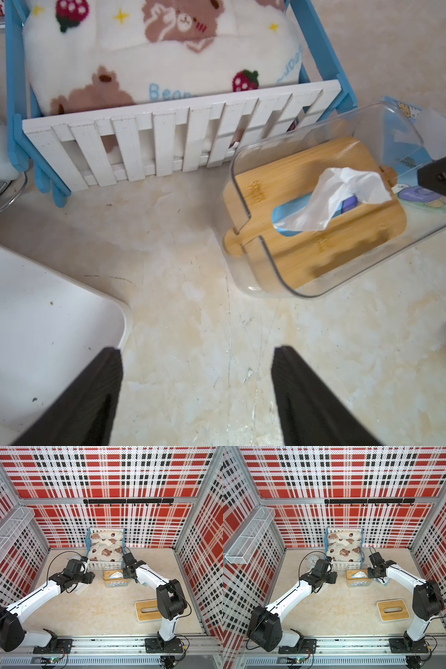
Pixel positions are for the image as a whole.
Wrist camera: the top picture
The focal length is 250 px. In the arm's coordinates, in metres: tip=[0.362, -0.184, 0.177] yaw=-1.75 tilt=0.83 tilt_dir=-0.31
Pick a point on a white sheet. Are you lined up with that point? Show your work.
White sheet: pixel (336, 193)
Going straight down, the gripper lands at: (172, 335)
Gap right in the image ≈ 0.136 m
Gap up in the image ≈ 0.111 m
Image right, in the arm's axes = (cos(yaw), sin(yaw)) = (cos(-1.75), sin(-1.75)) = (-0.178, -0.984)
Image up, in the arm's axes = (-sin(yaw), cos(yaw)) = (0.984, -0.178)
Move = gap right × image right + gap up × image up = 0.136 × (-0.178, -0.984) + 0.111 × (0.984, -0.178) = (0.085, -0.154) m
Goal = tip + move = (0.362, -0.184) + (0.085, -0.154) = (0.447, -0.338) m
Length of the move = √(0.085² + (-0.154)²) = 0.176 m
Lined up (within 0.02 m)? 0.176 ≥ 0.02, so no
